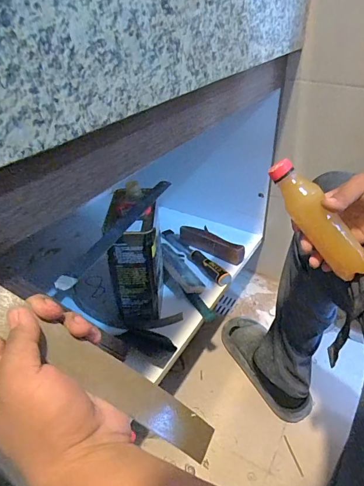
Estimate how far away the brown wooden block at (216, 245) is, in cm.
95.5
